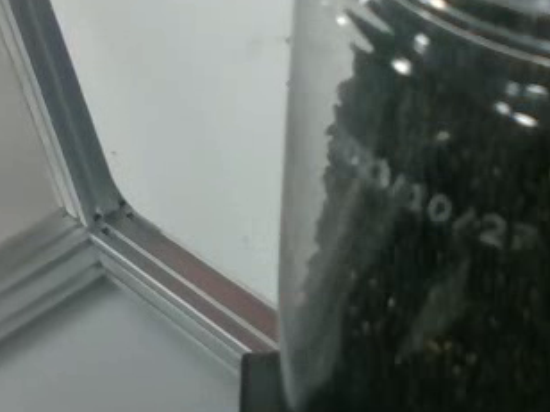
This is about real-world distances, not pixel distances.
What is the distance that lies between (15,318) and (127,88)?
0.409 meters

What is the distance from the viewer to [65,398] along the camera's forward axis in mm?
954

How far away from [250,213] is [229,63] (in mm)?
111

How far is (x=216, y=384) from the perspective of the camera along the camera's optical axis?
934mm

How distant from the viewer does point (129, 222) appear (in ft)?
3.481

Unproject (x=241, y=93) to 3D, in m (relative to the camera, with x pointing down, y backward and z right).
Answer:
(-0.061, -0.584, -0.018)

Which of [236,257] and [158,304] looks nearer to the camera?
[236,257]

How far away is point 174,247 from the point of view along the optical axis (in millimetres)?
1013

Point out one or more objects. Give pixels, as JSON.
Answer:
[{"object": "jar", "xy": [393, 13]}]

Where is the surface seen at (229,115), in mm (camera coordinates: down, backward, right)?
(-52, -609, -26)

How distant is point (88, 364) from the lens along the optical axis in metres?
0.989

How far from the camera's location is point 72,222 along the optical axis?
1.081 metres

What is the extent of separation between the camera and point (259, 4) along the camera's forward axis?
523mm

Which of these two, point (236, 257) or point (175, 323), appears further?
point (175, 323)

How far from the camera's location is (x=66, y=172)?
103.0cm

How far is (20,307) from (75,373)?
0.100 metres

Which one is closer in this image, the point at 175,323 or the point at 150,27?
the point at 150,27

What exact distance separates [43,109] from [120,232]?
0.471ft
